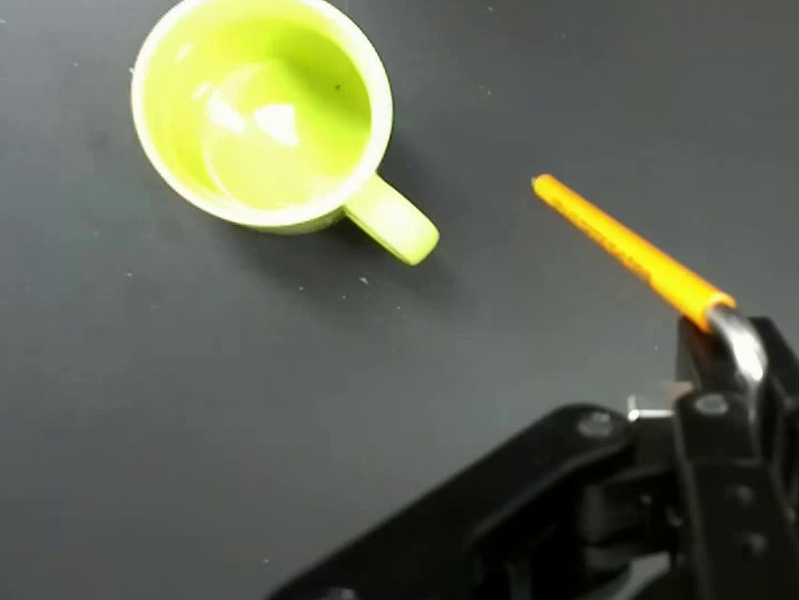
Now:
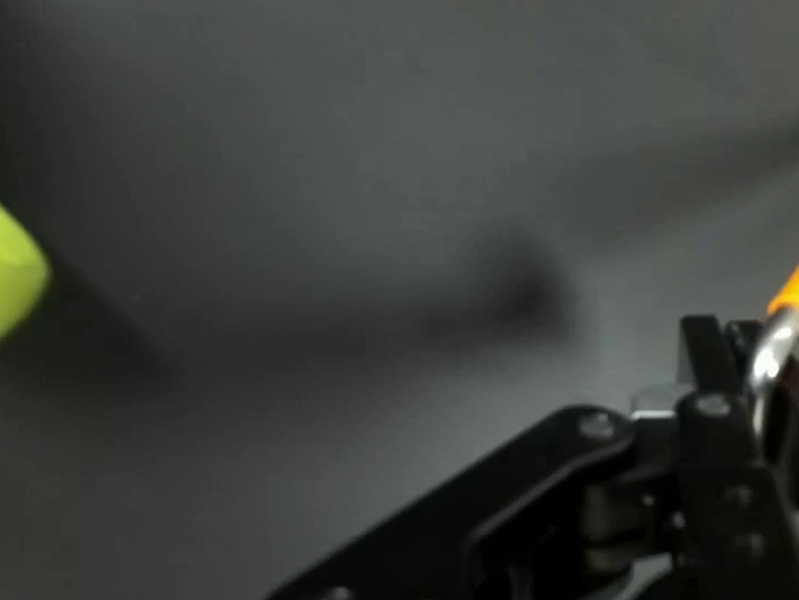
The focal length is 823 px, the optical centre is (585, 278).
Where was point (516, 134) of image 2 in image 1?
[600, 172]
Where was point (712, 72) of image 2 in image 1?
[698, 131]
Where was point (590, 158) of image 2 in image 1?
[638, 180]
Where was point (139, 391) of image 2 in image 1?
[455, 289]
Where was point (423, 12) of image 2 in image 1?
[555, 125]
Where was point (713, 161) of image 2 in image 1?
[703, 175]
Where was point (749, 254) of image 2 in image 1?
[730, 221]
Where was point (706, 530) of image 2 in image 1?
on the gripper
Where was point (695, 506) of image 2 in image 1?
on the gripper
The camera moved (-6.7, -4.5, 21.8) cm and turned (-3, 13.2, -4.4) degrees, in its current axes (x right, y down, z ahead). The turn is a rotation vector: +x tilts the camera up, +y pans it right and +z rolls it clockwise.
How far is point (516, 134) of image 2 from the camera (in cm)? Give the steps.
In image 1: (600, 172)
Lens distortion: small
Corrected for the turn = (600, 172) rotated by (3, -13.2, 4.4) degrees = (417, 119)
Shift in x = 417 - 516 = -99 px
Pixels from centre = 417 - 585 = -168 px
Depth = (focal length · move right - pixels from centre · move ahead) / shift = (823 · (-6.7) - (-168) · 21.8) / (-99) = (-5514.1 - (-3662.4)) / (-99) = -1851.7 / (-99) = 18.7 cm
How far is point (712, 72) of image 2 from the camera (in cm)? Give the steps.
In image 1: (698, 131)
Lens distortion: small
Corrected for the turn = (698, 131) rotated by (3, -13.2, 4.4) degrees = (520, 89)
Shift in x = 520 - 712 = -192 px
Pixels from centre = 520 - 585 = -65 px
Depth = (focal length · move right - pixels from centre · move ahead) / shift = (823 · (-6.7) - (-65) · 21.8) / (-192) = (-5514.1 - (-1417)) / (-192) = -4097.1 / (-192) = 21.3 cm
